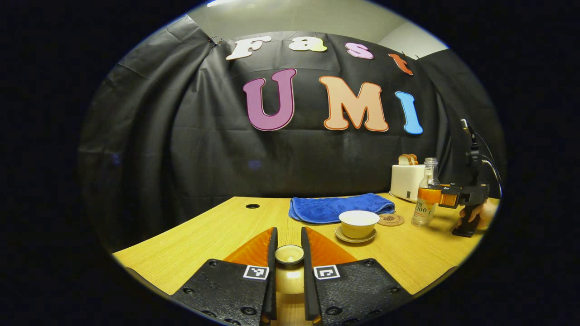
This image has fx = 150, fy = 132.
What's the camera's distance to the spot at pixel <278, 117>?
[A] 1.17 m
[B] 0.58 m
[C] 2.35 m
[D] 0.29 m
B
Please tell me the depth of the spot at pixel <210, 79> as seen from the camera.
[A] 0.12 m
[B] 0.59 m
[C] 0.21 m
[D] 0.35 m
B
What's the distance from my viewpoint to the spot at pixel <227, 154>?
[A] 0.42 m
[B] 0.63 m
B
What distance is the spot at pixel <190, 207> from the camera at?
[A] 0.21 m
[B] 1.03 m
[C] 0.35 m
[D] 0.60 m
D
Say the depth of the spot at pixel <250, 161>.
[A] 0.39 m
[B] 0.63 m
B
Give me the range from the camera to the spot at pixel <298, 179>.
[A] 0.63 m
[B] 0.30 m
A
How far does the spot at pixel <210, 79> sit from the spot at pixel <227, 154>?
[A] 0.53 m
[B] 0.31 m
A
If I'm looking through this camera, how far away is the spot at pixel <355, 140>?
[A] 0.59 m
[B] 1.63 m
[C] 0.98 m
A
